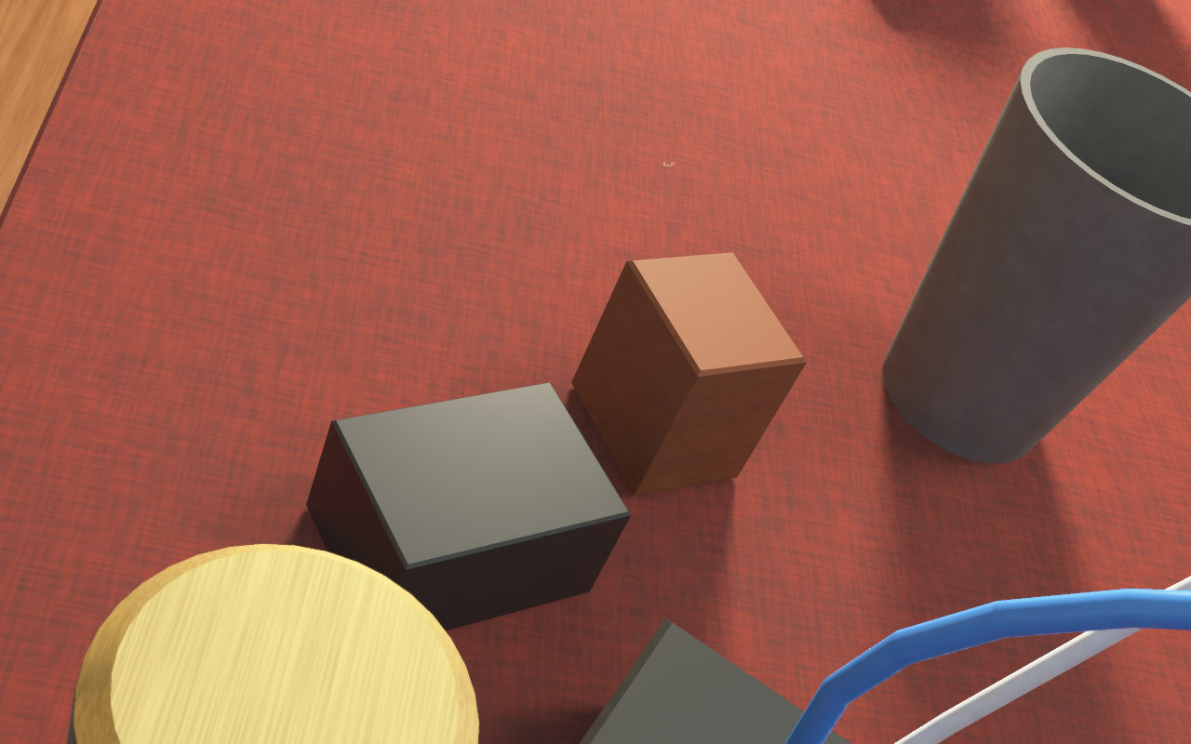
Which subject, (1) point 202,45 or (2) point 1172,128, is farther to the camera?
(1) point 202,45

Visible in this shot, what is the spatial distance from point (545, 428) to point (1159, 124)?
0.22m

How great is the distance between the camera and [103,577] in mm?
352

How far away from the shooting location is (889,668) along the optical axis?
0.899 ft

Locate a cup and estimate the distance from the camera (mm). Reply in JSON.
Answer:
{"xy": [1050, 257], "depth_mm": 421}

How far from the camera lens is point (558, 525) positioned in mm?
362

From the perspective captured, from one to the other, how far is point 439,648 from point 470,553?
0.14 metres

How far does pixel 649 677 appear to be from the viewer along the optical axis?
331mm

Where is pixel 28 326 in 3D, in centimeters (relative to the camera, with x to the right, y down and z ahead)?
(-15.1, -1.2, 39.7)

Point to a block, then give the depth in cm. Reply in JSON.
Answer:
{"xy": [685, 371], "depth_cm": 39.5}

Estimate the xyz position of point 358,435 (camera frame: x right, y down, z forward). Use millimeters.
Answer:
(-57, 15, 361)

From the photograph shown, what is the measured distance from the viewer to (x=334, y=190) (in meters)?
0.47

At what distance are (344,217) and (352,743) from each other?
295 millimetres

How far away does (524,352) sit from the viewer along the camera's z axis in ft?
1.48

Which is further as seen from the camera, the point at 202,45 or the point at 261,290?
the point at 202,45

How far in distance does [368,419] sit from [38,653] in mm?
92

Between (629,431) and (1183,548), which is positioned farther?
(1183,548)

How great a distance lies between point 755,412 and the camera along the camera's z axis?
0.42 metres

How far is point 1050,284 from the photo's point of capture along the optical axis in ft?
1.40
